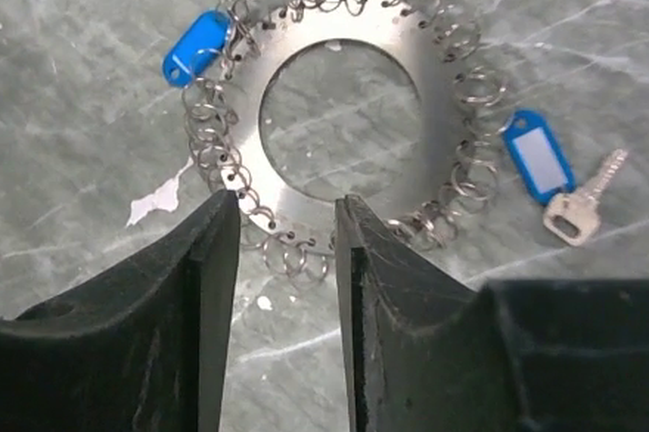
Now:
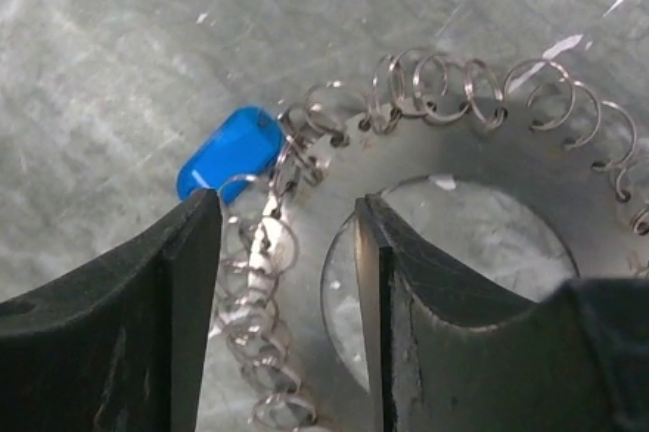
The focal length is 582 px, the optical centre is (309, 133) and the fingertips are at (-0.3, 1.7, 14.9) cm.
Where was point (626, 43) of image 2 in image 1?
out of view
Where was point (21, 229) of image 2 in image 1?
[51, 113]
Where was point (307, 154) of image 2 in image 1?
[247, 36]
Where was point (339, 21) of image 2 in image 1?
out of view
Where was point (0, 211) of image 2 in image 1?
[36, 102]
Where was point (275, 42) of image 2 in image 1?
out of view
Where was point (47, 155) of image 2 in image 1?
[72, 60]
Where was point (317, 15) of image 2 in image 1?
out of view
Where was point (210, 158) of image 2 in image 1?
[184, 47]
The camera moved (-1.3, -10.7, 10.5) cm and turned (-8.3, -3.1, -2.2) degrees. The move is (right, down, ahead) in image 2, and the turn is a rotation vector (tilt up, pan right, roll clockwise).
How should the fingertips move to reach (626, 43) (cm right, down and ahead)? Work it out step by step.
Same point in image 1: out of view, so can't triangulate
Depth: about 18.2 cm
Right of the camera = (x - centre x) * depth / focal length = (626 - 309) * 18.2 / 582 = 9.9 cm
Down from the camera = (y - centre y) * depth / focal length = (43 - 133) * 18.2 / 582 = -2.8 cm
Offset = (right, down, depth) - fingertips = (9.9, -2.8, 18.2) - (-0.3, 1.7, 14.9) = (10.2, -4.5, 3.3) cm
Is that point where the fingertips would close? no
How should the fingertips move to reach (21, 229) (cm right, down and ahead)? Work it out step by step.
Same point in image 1: (51, 113)
Lens distortion: small
Without the rotation = (51, 113) rotated by (8.3, 3.1, 2.2) degrees = (86, 20)
Shift in y = 20 - 229 = -209 px
Pixels from centre = 20 - 133 = -113 px
Depth = (focal length * move down - pixels from centre * move ahead) / shift = (582 * (-10.7) - (-113) * 10.5) / (-209) = (-6227.4 - (-1186.5)) / (-209) = -5040.9 / (-209) = 24.1 cm
Right of the camera = (x - centre x) * depth / focal length = (21 - 309) * 24.1 / 582 = -11.9 cm
Down from the camera = (y - centre y) * depth / focal length = (229 - 133) * 24.1 / 582 = 4.0 cm
Offset = (right, down, depth) - fingertips = (-11.9, 4.0, 24.1) - (-0.3, 1.7, 14.9) = (-11.6, 2.3, 9.2) cm
Is that point where the fingertips would close? no
